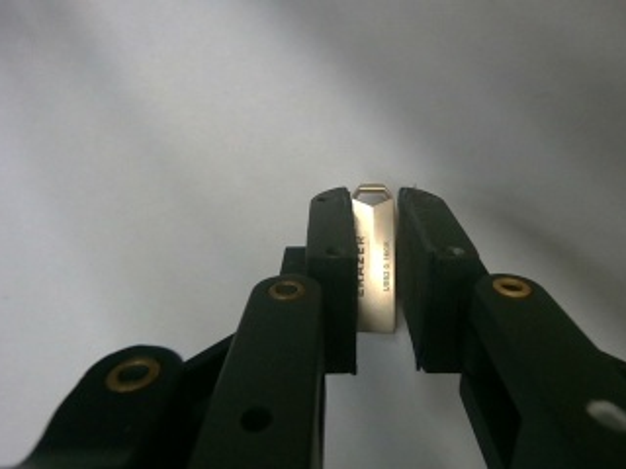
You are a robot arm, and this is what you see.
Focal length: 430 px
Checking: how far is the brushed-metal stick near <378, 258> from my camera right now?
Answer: Somewhere near 9.7 cm.
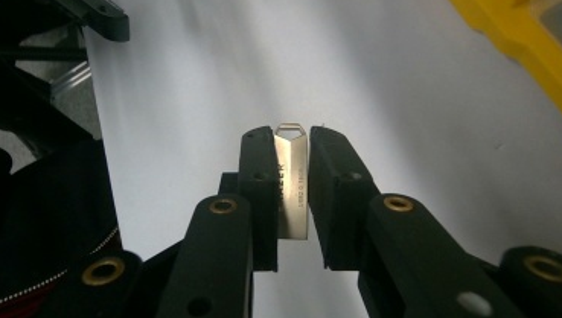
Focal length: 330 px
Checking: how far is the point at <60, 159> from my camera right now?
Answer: Somewhere near 32.4 cm.
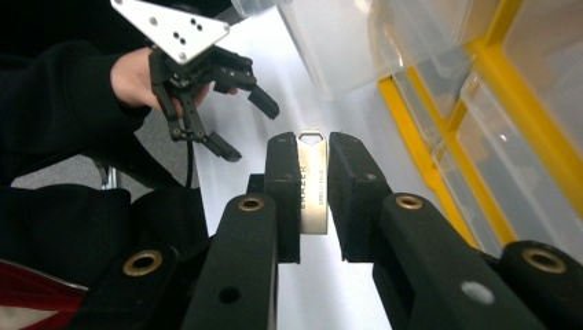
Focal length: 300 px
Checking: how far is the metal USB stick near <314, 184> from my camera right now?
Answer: Somewhere near 9.8 cm.
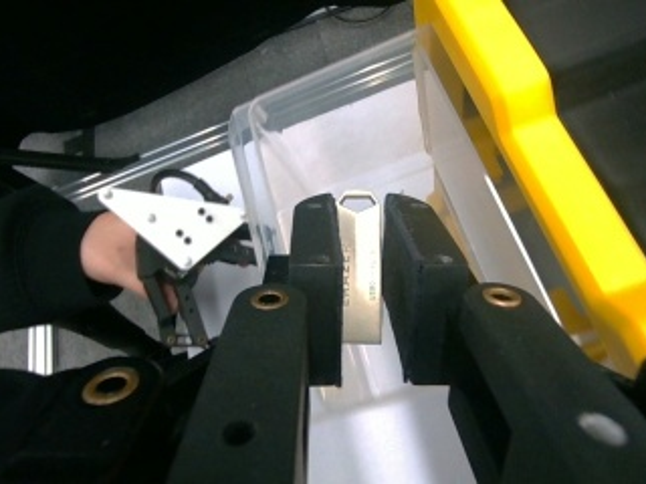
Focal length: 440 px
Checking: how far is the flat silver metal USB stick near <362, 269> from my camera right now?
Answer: Somewhere near 9.7 cm.
